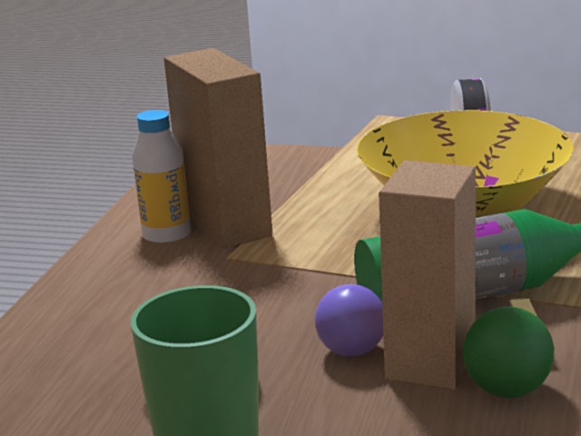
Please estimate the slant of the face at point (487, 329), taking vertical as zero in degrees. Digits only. 53
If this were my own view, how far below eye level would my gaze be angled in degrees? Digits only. 24
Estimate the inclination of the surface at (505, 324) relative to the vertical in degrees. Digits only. 66
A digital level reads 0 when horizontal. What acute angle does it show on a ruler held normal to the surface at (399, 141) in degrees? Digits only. 38
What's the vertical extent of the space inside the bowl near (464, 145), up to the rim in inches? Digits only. 3
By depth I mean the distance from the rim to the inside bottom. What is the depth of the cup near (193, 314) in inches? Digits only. 4
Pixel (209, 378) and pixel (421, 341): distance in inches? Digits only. 8
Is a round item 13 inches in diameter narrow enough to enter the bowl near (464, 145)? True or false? false
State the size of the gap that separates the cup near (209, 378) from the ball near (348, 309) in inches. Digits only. 4
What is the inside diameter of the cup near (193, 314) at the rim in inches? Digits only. 3
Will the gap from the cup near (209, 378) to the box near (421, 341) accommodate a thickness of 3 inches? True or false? true
